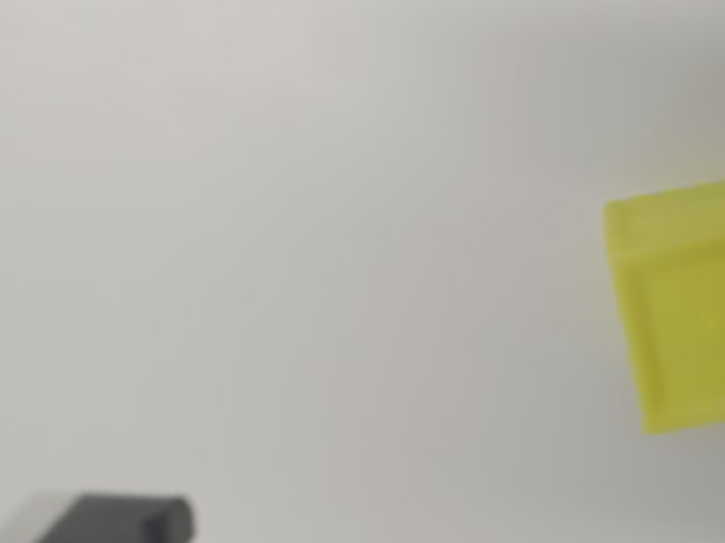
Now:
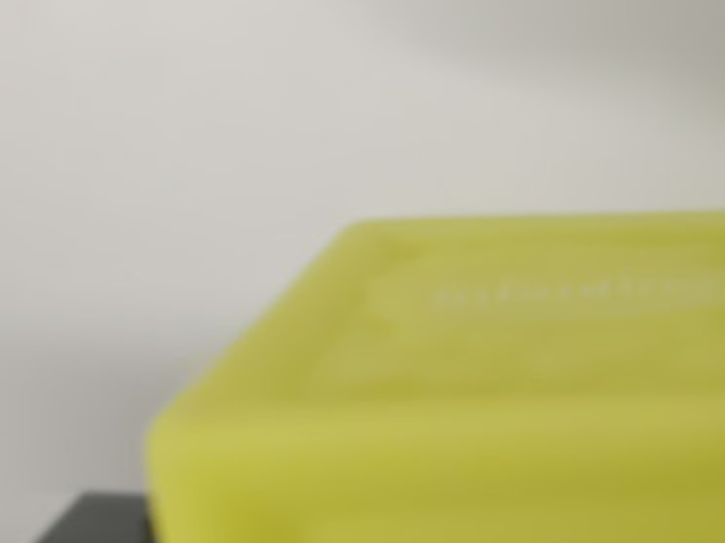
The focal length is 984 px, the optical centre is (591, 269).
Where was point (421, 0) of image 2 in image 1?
[627, 120]
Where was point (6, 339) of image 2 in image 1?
[485, 268]
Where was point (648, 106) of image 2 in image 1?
[712, 143]
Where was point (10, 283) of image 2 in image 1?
[486, 246]
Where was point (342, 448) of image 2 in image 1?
[660, 253]
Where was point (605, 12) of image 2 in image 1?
[692, 113]
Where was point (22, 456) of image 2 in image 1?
[493, 313]
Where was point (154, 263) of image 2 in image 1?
[538, 230]
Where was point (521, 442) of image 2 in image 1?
[704, 244]
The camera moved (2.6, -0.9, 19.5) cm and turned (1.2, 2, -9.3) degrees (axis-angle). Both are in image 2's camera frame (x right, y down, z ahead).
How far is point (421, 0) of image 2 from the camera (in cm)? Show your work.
Match in image 1: (627, 120)
Lens distortion: small
Without the rotation = (627, 120) rotated by (-1.2, -2, 9.3) degrees = (615, 146)
Parallax in x = 615 - 421 = 194 px
Pixels from centre = 615 - 591 = 24 px
Depth = (focal length × move right - pixels from centre × move ahead) / parallax = (984 × 2.6 - 24 × 19.5) / 194 = (2558.4 - 468) / 194 = 2090.4 / 194 = 10.8 cm
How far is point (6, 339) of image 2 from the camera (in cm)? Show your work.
Match in image 1: (485, 268)
Lens distortion: small
Without the rotation = (485, 268) rotated by (-1.2, -2, 9.3) degrees = (450, 269)
Parallax in x = 450 - 6 = 444 px
Pixels from centre = 450 - 591 = -141 px
Depth = (focal length × move right - pixels from centre × move ahead) / parallax = (984 × 2.6 - (-141) × 19.5) / 444 = (2558.4 - (-2749.5)) / 444 = 5307.9 / 444 = 12.0 cm
